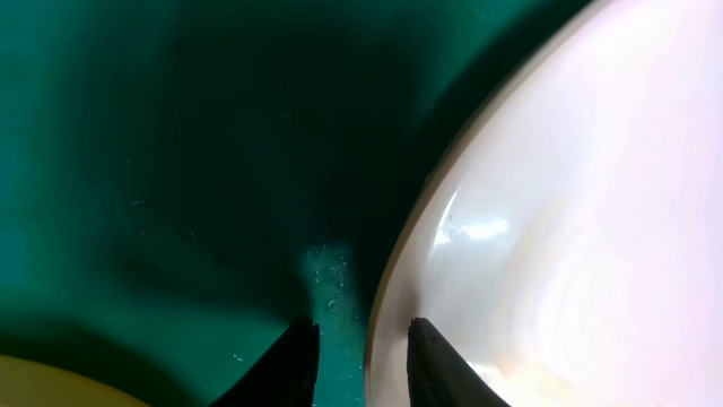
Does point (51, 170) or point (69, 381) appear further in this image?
point (69, 381)

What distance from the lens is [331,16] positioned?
6.7 centimetres

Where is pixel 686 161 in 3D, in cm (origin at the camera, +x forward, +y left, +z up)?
(8.2, -7.3, 1.0)

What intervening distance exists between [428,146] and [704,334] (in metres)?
0.103

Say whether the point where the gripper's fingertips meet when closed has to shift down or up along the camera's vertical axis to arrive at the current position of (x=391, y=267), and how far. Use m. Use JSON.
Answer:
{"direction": "up", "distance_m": 0.019}

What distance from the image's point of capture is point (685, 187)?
85 mm

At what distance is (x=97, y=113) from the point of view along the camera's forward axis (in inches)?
2.77

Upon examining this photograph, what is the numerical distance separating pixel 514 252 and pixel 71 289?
10.7cm

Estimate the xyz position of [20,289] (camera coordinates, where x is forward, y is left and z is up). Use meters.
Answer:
(0.086, 0.081, -0.020)

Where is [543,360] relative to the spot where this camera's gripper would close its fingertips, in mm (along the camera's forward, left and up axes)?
(10, -53, -11)

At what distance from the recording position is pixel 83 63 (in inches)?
2.62

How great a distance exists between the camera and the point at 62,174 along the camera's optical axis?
75 mm

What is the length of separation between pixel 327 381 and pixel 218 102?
0.082 meters

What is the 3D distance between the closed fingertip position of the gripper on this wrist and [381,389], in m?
0.023

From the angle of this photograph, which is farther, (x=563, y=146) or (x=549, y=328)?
(x=549, y=328)

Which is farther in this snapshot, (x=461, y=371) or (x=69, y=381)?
(x=69, y=381)

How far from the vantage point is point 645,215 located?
8.7cm

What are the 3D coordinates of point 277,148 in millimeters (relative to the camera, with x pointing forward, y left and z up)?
(77, 18, 12)

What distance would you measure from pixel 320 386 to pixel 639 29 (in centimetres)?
11.5

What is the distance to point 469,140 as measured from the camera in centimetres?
7.7

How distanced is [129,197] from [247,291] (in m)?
0.035

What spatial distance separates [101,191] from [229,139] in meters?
0.030

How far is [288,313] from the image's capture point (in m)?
0.097

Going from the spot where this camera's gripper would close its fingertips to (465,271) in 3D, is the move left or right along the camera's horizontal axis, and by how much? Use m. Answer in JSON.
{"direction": "right", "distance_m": 0.026}

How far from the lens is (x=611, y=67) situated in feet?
0.234
